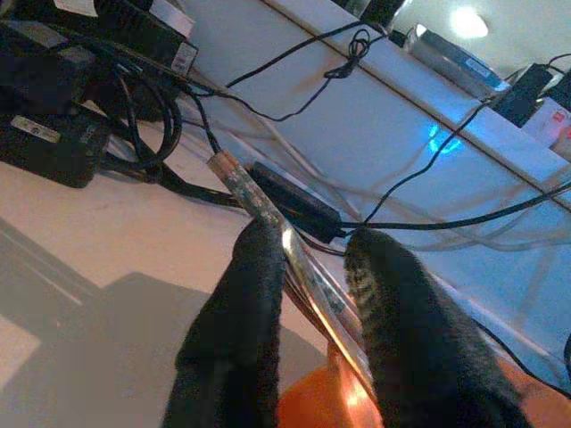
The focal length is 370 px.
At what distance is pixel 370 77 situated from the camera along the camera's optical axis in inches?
17.31

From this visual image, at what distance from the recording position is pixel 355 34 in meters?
0.41

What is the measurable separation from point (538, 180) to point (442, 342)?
1.496 ft

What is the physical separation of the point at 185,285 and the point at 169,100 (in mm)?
168

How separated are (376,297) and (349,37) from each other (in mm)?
419

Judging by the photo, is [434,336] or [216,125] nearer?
[434,336]

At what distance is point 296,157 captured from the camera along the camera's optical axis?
0.47 meters

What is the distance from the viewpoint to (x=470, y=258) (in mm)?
472

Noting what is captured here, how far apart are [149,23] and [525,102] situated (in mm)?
476

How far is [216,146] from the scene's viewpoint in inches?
17.29

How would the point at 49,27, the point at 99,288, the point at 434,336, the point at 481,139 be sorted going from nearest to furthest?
the point at 434,336, the point at 99,288, the point at 49,27, the point at 481,139

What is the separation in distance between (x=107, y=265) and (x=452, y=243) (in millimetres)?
422

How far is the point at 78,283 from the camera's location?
0.18 metres

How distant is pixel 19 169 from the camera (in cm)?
22.5

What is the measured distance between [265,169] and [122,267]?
0.906 ft

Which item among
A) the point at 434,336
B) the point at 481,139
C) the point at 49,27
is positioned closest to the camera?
the point at 434,336

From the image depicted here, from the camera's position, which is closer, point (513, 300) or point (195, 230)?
point (195, 230)

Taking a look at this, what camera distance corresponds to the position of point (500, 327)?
1.575 ft

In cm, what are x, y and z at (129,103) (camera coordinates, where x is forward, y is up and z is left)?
(30.5, 9.9, 13.2)

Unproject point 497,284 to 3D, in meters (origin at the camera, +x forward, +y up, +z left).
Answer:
(0.475, -0.088, -0.287)

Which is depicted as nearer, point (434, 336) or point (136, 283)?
point (434, 336)

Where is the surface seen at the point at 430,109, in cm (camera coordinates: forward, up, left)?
(42.7, 13.3, -17.7)

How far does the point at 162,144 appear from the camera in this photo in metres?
0.31
